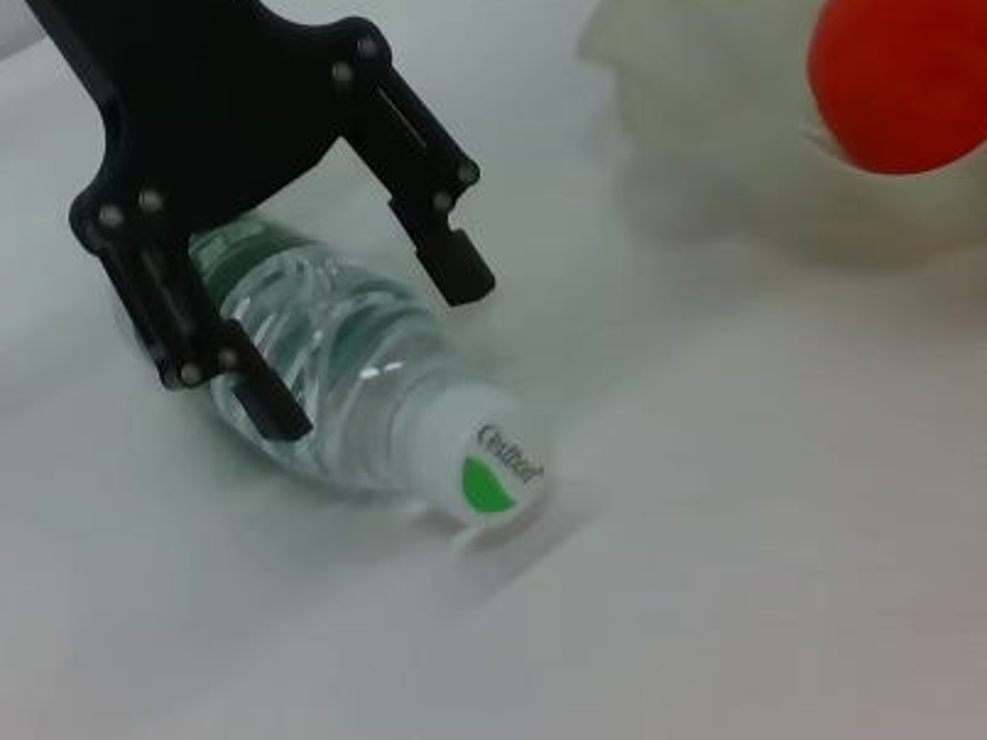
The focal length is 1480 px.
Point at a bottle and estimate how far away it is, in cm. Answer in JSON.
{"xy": [407, 422], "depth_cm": 36.8}
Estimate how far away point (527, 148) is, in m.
0.552
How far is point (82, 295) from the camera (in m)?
0.588
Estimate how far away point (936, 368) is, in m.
0.370
